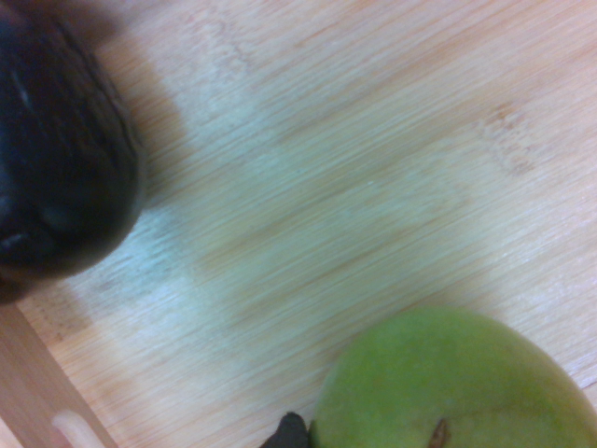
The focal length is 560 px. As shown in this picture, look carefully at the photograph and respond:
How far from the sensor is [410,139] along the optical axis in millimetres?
153

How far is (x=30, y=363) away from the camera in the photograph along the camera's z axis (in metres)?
0.15

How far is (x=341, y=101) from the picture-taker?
151 millimetres

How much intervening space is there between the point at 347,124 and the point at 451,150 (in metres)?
0.03

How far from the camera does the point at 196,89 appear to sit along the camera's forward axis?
149mm

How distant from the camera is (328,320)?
6.39 inches

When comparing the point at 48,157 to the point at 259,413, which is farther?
the point at 259,413

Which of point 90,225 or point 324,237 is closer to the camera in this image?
point 90,225

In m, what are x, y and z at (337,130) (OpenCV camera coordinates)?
(0.010, -0.024, 0.152)

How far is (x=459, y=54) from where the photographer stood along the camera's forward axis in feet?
0.49

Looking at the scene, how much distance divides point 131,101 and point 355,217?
6.7 centimetres

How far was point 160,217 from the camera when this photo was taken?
15.5 centimetres

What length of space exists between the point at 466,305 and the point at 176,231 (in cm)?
8.5

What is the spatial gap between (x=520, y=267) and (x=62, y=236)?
0.394 feet

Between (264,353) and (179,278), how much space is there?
1.28 inches

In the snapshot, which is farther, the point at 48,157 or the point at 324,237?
the point at 324,237

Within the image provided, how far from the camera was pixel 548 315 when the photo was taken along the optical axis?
0.539ft

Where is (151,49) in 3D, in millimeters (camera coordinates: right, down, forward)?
(-38, -43, 146)

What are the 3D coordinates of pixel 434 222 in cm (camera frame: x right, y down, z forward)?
(3.7, 0.1, 15.8)

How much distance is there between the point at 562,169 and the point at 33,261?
0.13 metres

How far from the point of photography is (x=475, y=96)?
15.1 cm
